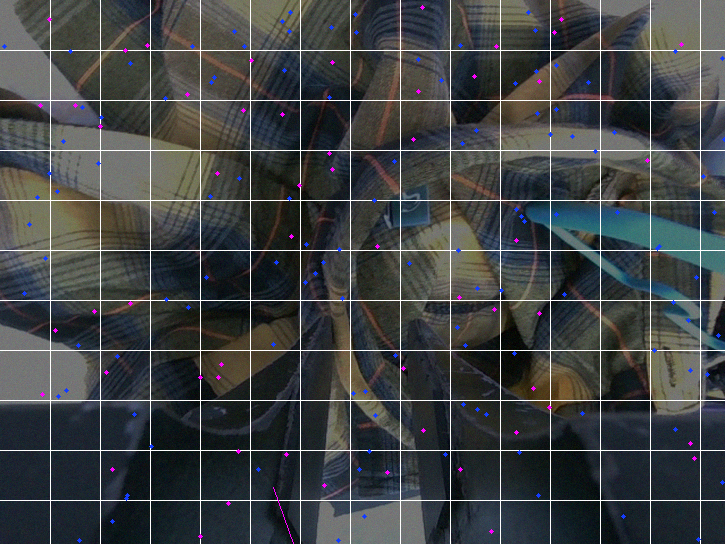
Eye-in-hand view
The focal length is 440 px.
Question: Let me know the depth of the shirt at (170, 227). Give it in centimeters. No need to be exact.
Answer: 19cm.

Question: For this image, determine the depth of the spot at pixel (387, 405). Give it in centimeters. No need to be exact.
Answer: 17cm.

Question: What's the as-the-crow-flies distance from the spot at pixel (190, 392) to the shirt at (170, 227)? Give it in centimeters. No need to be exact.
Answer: 8cm.

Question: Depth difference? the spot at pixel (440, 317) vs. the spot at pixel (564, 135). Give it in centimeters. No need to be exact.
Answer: 7cm.

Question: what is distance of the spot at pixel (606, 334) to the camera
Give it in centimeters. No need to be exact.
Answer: 21cm.

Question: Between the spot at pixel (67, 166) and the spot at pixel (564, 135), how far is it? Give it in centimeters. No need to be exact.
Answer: 19cm.

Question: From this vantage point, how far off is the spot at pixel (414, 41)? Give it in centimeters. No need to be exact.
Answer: 17cm.

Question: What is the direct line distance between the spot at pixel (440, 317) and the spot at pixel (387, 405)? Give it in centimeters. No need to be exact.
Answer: 7cm.

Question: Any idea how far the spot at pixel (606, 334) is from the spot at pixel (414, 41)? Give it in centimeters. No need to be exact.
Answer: 16cm.

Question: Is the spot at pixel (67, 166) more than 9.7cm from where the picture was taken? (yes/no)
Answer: Yes.

